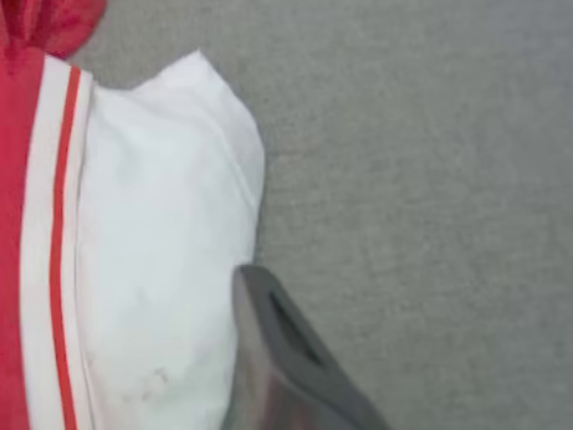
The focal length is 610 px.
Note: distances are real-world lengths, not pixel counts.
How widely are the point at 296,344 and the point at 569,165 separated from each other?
16.4 centimetres

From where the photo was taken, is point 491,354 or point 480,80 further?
point 480,80

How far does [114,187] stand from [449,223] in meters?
0.107

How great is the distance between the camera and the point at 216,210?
7.57 inches

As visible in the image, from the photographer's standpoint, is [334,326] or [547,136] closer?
[334,326]

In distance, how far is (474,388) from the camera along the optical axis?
191 millimetres

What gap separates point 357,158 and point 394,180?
0.014 metres

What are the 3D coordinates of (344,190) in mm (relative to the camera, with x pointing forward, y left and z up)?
(216, -18, 8)

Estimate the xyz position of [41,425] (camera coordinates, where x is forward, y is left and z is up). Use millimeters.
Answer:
(162, 69, -61)

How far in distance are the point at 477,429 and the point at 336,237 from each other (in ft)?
0.222

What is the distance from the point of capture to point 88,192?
19.2 cm

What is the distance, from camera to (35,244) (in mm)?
182

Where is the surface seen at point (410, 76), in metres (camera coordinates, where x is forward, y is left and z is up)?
(0.241, -0.042, 0.049)

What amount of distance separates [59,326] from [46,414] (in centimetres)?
2.7

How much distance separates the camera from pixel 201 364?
0.172m

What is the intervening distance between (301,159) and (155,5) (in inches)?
3.55

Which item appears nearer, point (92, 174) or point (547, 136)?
point (92, 174)

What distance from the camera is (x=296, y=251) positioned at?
0.671 ft

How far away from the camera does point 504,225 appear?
0.216 m

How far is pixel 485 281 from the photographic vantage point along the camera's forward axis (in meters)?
0.207

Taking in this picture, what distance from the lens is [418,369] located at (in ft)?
0.631
